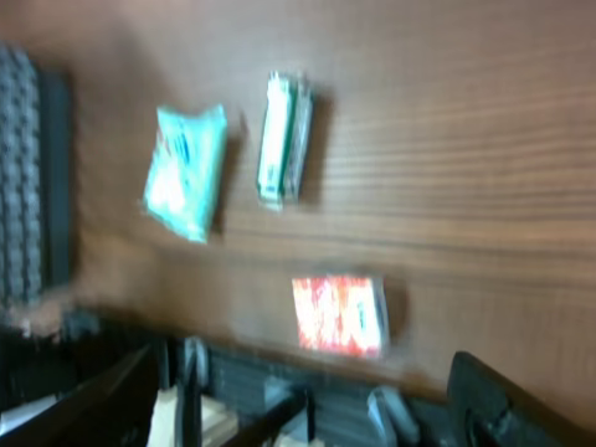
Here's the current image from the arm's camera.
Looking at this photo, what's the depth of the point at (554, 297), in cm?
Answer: It's roughly 25.1cm from the lens.
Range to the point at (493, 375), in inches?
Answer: It's about 3.1in away.
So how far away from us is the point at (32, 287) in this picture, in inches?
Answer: It's roughly 20.9in from the lens.
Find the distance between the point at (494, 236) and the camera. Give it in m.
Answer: Around 0.267m.
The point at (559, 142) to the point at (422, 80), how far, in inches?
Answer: I get 3.8in.
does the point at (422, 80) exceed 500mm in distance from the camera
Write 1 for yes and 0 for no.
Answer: 0
